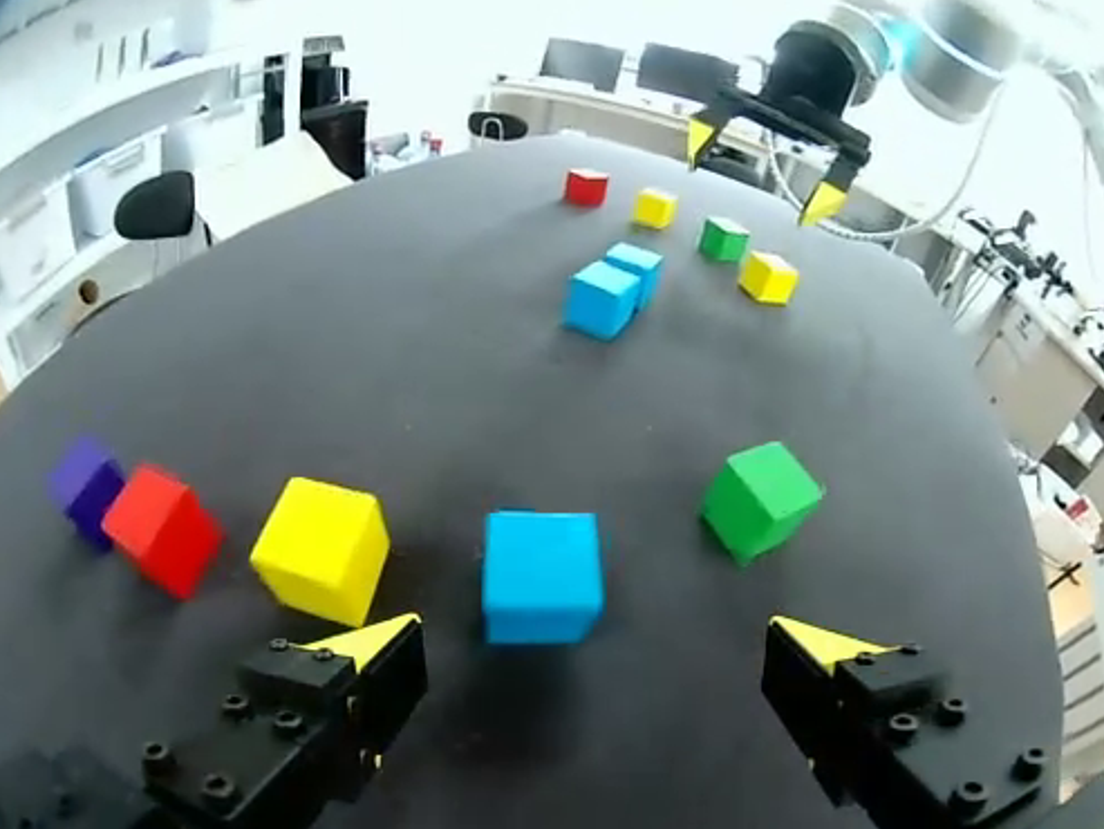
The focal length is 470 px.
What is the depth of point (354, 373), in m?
0.201
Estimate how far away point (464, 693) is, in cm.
12.0
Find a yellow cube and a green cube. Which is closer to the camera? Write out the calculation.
Yellow cube: at (321, 545), depth ≈ 11.2 cm
Green cube: at (762, 496), depth ≈ 15.5 cm
Depths: 11.2 < 15.5
Closer: yellow cube
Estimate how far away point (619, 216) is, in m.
0.414
